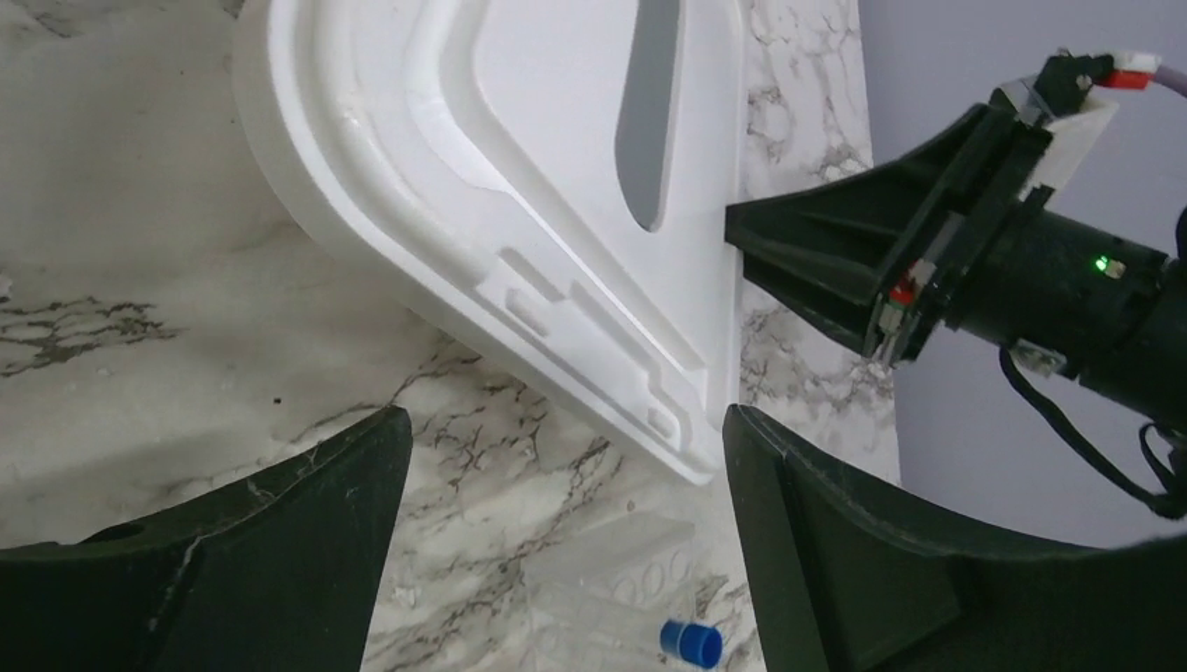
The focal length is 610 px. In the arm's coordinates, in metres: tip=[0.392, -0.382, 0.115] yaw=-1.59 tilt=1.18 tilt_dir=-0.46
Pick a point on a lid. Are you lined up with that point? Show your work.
Lid: pixel (496, 139)
Where the gripper would land, going straight down: (385, 419)
Gap right in the picture ~ -0.024 m (as if seen from straight overhead; perspective puts the point's pixel right of the landing spot)
Gap up in the picture ~ 0.065 m
Picture right, in the arm's axes = (cos(yaw), sin(yaw)) = (cos(-1.59), sin(-1.59)) = (-0.019, -1.000)
Picture up, in the arm's axes = (-sin(yaw), cos(yaw)) = (1.000, -0.019)
Move = gap right * picture right + gap up * picture up = -0.024 * (-0.019, -1.000) + 0.065 * (1.000, -0.019) = (0.065, 0.023) m
Target = tip + move = (0.392, -0.382) + (0.065, 0.023) = (0.457, -0.359) m
Distance to move = sqrt(0.065**2 + 0.023**2) = 0.069 m
Lined up (within 0.02 m)? 0.069 >= 0.02, so no
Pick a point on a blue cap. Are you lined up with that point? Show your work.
Blue cap: pixel (690, 640)
Where the gripper would land, going straight down: (385, 419)
Gap right in the picture ~ 0.068 m
Gap up in the picture ~ -0.073 m
Picture right, in the arm's axes = (cos(yaw), sin(yaw)) = (cos(-1.59), sin(-1.59)) = (-0.019, -1.000)
Picture up, in the arm's axes = (-sin(yaw), cos(yaw)) = (1.000, -0.019)
Move = gap right * picture right + gap up * picture up = 0.068 * (-0.019, -1.000) + (-0.073) * (1.000, -0.019) = (-0.074, -0.067) m
Target = tip + move = (0.392, -0.382) + (-0.074, -0.067) = (0.318, -0.449) m
Distance to move = sqrt((-0.074)**2 + (-0.067)**2) = 0.100 m
Lined up (within 0.02 m)? 0.100 >= 0.02, so no
